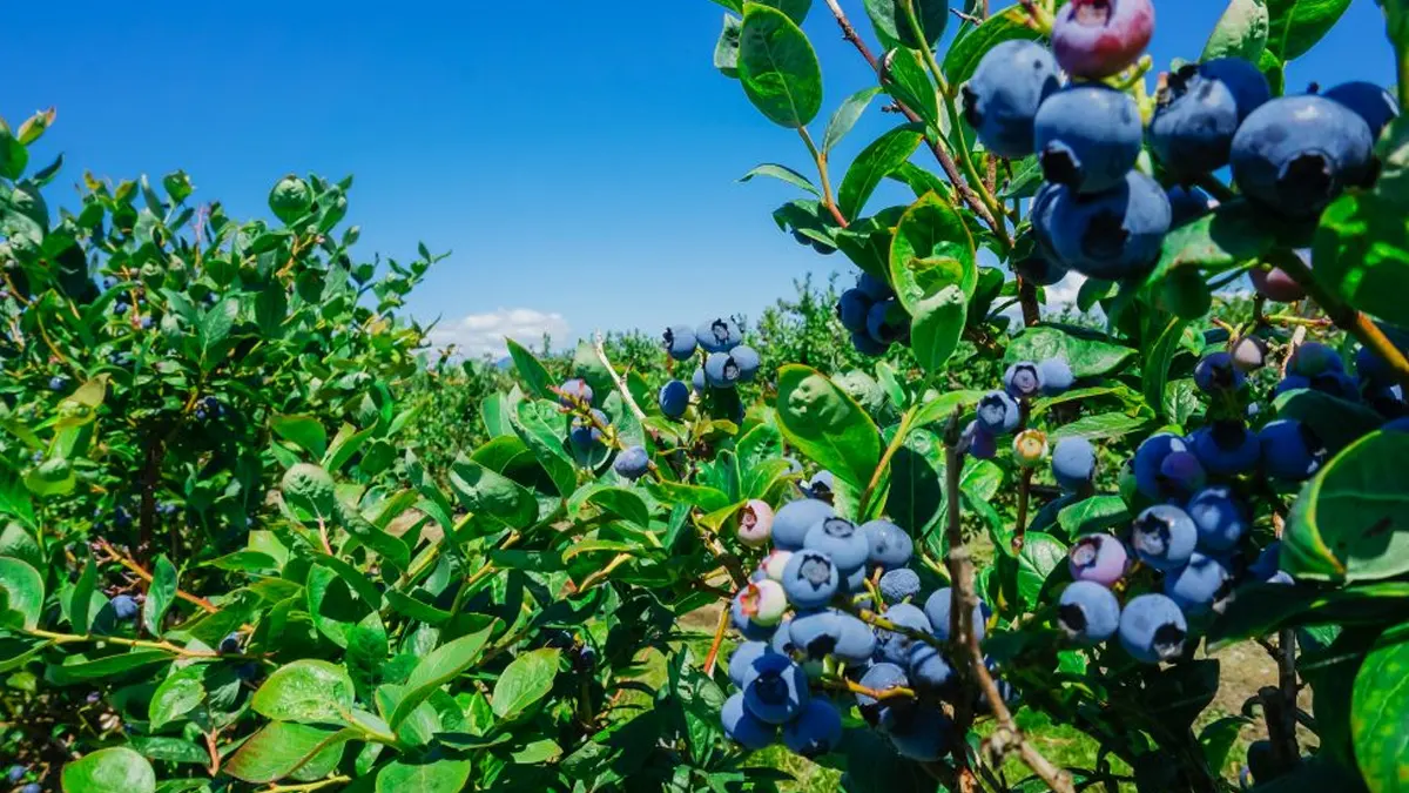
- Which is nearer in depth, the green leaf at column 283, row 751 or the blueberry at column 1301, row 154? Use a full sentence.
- Of the green leaf at column 283, row 751 and the blueberry at column 1301, row 154, the shallower in depth is the blueberry.
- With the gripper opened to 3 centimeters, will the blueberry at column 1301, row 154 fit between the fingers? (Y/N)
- Y
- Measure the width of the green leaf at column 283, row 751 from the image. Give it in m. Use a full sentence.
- The green leaf at column 283, row 751 is roughly 0.024 meters across.
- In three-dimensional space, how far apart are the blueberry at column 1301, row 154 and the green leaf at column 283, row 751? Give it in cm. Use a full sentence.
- The segment joining the blueberry at column 1301, row 154 and the green leaf at column 283, row 751 has a length of 26.7 centimeters.
